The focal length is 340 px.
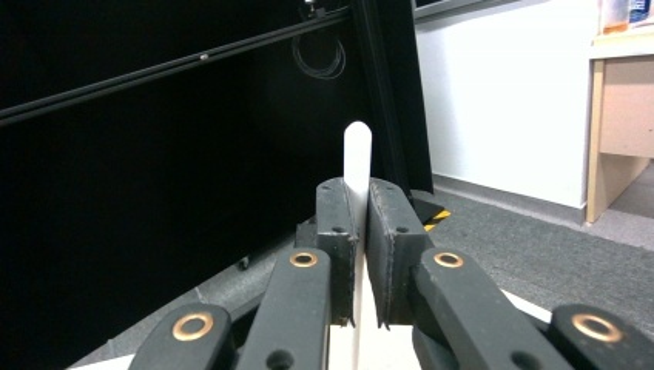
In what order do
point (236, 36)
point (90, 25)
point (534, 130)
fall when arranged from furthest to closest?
1. point (534, 130)
2. point (236, 36)
3. point (90, 25)

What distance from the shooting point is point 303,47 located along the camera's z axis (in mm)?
1444

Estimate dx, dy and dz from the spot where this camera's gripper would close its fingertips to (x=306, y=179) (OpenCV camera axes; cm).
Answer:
(-10.5, -3.9, 156.2)

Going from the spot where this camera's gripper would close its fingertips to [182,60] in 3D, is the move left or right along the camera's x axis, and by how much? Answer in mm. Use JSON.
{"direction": "left", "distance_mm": 502}

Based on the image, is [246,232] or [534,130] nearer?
[534,130]

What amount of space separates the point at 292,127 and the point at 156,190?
627 millimetres

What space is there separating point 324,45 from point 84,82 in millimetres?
931

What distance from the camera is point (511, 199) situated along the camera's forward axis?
1.60m

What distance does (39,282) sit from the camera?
3.773 ft

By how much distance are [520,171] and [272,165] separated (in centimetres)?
113.1

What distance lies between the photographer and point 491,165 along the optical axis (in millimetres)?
1620

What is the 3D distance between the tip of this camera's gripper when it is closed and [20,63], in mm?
1271

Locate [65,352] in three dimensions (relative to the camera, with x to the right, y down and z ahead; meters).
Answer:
(-0.981, 0.630, 1.254)

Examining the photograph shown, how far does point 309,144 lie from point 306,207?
0.33m

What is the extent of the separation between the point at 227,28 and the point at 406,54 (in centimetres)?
72.9

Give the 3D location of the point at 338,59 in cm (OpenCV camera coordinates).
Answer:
(6.0, -57.6, 152.2)

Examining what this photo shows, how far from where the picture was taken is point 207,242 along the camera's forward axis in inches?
58.20

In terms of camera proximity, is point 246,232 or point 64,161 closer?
point 64,161

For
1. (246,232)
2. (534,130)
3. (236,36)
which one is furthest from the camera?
(246,232)

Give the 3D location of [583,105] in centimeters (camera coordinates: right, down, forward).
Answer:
(92.3, -28.6, 118.4)

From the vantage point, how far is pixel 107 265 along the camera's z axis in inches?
49.76

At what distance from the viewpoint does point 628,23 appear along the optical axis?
108.1 cm

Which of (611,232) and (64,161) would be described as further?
(611,232)

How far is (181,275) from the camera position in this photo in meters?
1.45

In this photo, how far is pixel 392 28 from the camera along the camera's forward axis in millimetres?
1374

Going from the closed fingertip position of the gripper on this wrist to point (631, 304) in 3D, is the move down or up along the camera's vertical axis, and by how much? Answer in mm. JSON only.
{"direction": "down", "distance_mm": 355}

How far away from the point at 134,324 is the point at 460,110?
5.747ft
